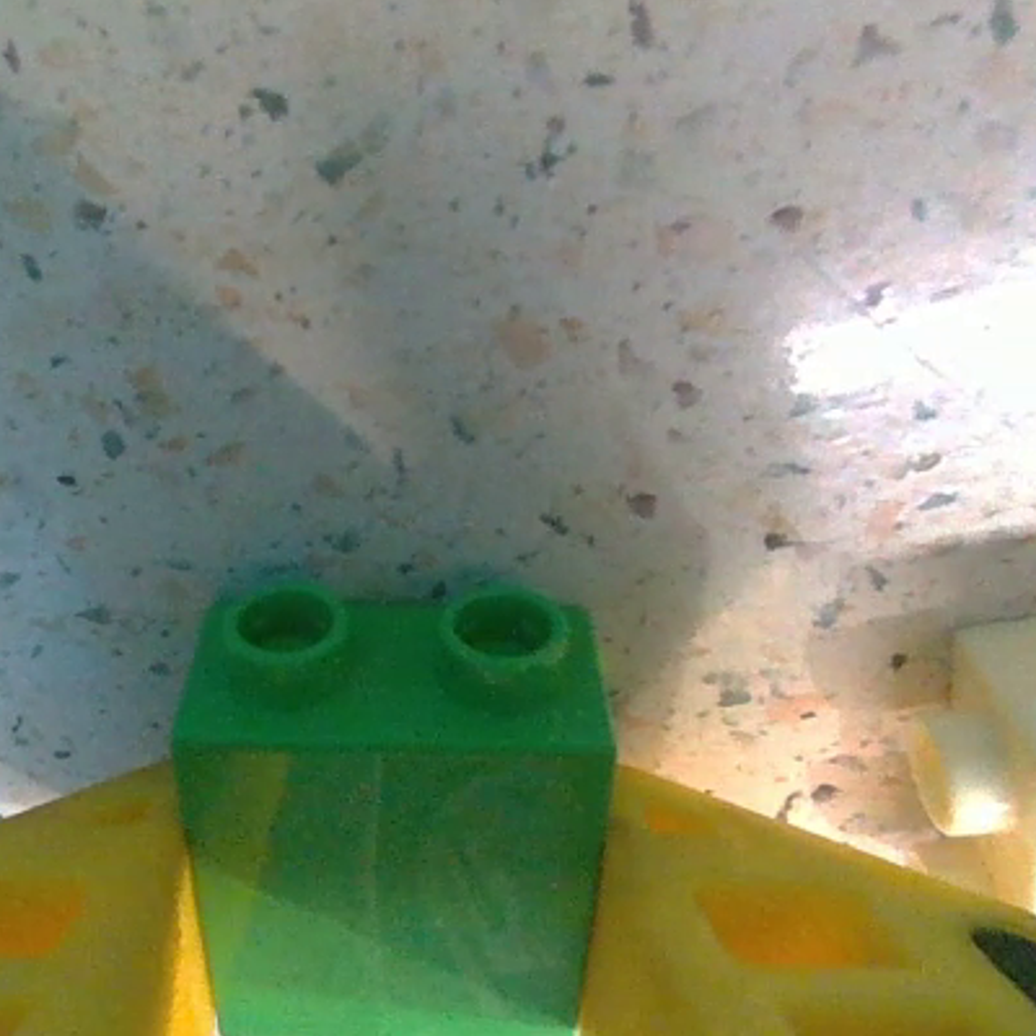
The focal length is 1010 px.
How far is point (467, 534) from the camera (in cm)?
7.9
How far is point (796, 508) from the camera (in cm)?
7.6
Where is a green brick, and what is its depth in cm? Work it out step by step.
Position in the image: (394, 762)
Endpoints: (181, 815), (603, 821)
Span in pixels = sqrt((603 - 181)**2 + (821 - 815)**2) = 422 px
Real span ~ 3.2 cm
Depth = focal length * real span / span in pixels = 1010 * 3.2 / 422 = 7.7 cm
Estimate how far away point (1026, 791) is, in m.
0.07
